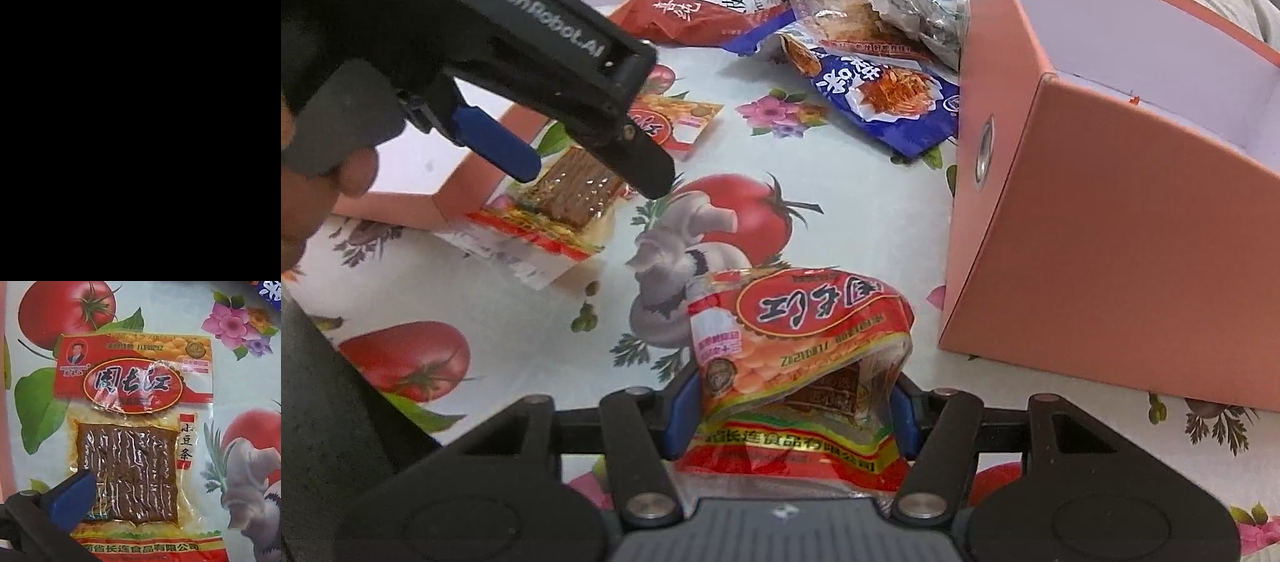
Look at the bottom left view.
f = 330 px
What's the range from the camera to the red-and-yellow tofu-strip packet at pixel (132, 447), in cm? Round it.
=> 19 centimeters.
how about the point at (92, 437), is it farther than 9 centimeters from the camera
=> Yep.
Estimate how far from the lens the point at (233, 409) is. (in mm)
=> 203 millimeters.
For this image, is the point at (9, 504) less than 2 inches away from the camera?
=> Nope.
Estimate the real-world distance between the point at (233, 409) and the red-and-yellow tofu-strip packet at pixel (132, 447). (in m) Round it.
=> 0.07 meters.
